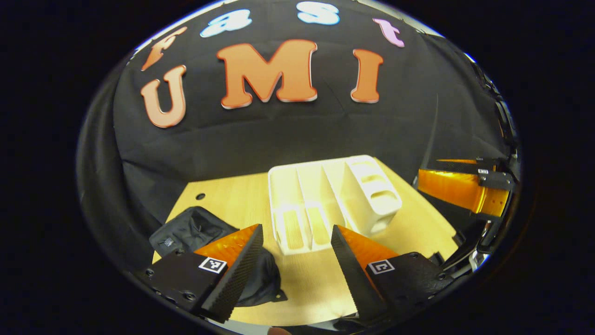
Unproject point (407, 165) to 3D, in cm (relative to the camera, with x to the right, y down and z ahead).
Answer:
(63.9, -3.1, 69.0)

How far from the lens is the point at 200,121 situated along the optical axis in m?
0.448

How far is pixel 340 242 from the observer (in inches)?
4.47

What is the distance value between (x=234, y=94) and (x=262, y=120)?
0.152m

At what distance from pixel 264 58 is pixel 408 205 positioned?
69.6cm

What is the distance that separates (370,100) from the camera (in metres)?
0.459

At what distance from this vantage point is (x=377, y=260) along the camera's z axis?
0.073 metres

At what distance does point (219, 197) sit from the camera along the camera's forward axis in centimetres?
56.6

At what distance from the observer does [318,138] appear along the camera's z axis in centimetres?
56.5

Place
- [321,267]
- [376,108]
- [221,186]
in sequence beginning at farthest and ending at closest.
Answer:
[221,186]
[376,108]
[321,267]

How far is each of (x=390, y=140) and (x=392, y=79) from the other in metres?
0.328

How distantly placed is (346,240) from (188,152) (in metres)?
0.704

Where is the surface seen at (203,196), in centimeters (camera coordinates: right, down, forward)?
(-43.4, 13.7, 58.1)

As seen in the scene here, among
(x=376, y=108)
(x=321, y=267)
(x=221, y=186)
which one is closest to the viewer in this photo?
(x=321, y=267)

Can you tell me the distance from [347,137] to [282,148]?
27.2cm

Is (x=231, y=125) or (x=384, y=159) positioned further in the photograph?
(x=384, y=159)

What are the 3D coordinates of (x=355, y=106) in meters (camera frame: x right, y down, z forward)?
(0.217, -0.269, 0.477)

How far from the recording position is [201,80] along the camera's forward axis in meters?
0.332

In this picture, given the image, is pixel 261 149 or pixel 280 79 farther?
pixel 261 149

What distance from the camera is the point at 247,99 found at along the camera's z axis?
410 mm

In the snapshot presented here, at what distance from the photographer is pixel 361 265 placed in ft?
0.231

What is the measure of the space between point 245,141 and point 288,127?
0.188 meters
